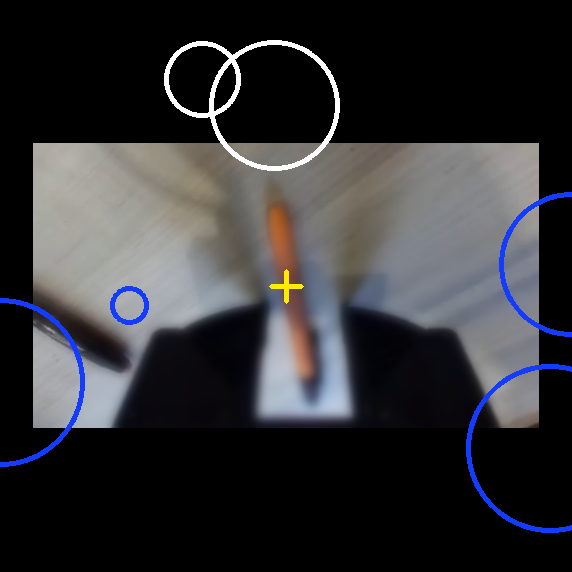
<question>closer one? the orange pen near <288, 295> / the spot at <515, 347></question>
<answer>the orange pen near <288, 295></answer>
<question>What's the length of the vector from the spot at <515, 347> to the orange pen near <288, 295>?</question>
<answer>5.9 in</answer>
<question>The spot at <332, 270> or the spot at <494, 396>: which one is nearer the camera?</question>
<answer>the spot at <332, 270></answer>
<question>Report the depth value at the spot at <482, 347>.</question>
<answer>9.1 in</answer>
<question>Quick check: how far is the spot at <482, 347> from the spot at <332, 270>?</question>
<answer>4.5 in</answer>
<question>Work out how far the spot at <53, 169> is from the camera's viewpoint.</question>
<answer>6.4 in</answer>
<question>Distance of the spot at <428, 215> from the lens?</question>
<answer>6.9 in</answer>
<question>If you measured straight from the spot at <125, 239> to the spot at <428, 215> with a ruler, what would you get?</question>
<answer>5.7 in</answer>
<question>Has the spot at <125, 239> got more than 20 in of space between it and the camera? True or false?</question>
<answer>false</answer>
